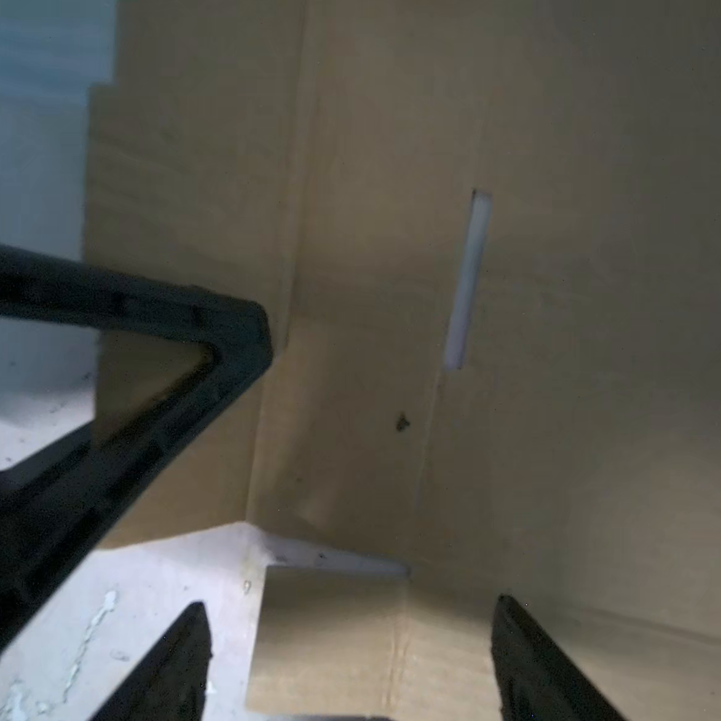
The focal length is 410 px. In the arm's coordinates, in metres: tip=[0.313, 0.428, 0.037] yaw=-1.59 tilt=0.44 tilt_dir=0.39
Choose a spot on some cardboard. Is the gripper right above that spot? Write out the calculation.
Cardboard: pixel (661, 467)
Going straight down, the gripper lands at: (353, 584)
Error right in the image ≈ 0.074 m
Error up in the image ≈ 0.030 m
Image right, in the arm's axes = (cos(yaw), sin(yaw)) = (cos(-1.59), sin(-1.59)) = (-0.019, -1.000)
Image up, in the arm's axes = (-sin(yaw), cos(yaw)) = (1.000, -0.019)
Move = error right · image right + error up · image up = 0.074 · (-0.019, -1.000) + 0.030 · (1.000, -0.019) = (0.029, -0.075) m
Goal = tip + move = (0.313, 0.428) + (0.029, -0.075) = (0.342, 0.353) m
Distance to move = √(0.029² + (-0.075)²) = 0.080 m
Lined up (within 0.02 m)? 0.080 ≥ 0.02, so no
